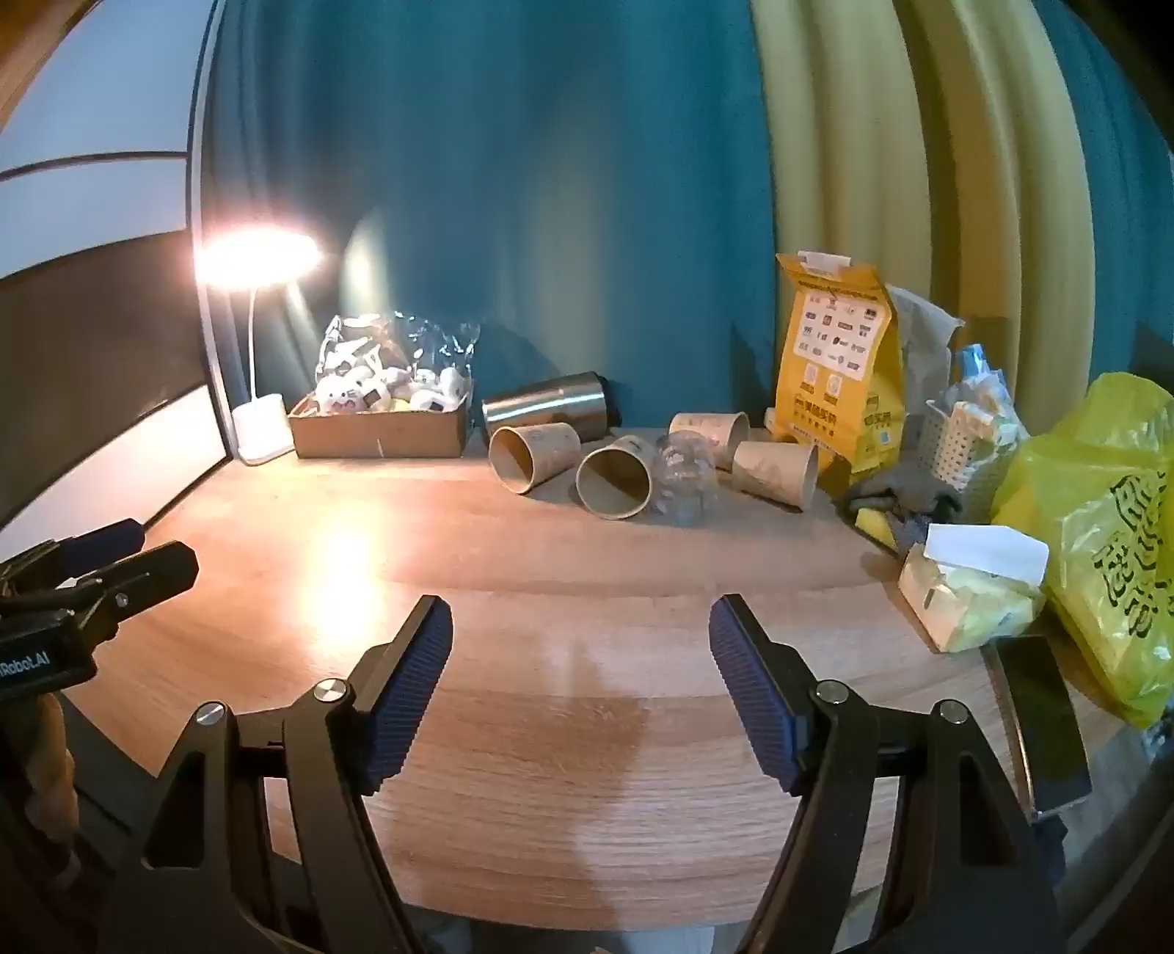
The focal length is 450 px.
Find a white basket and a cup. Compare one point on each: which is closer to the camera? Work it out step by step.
White basket: pixel (960, 459), depth: about 33.9 cm
Cup: pixel (523, 455), depth: about 50.5 cm
Compare the depths: 33.9 < 50.5
Closer to the camera: white basket
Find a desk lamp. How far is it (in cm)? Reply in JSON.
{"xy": [258, 256], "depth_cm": 42.3}
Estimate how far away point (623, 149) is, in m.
0.462
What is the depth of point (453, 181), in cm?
48.1
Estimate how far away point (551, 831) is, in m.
0.179
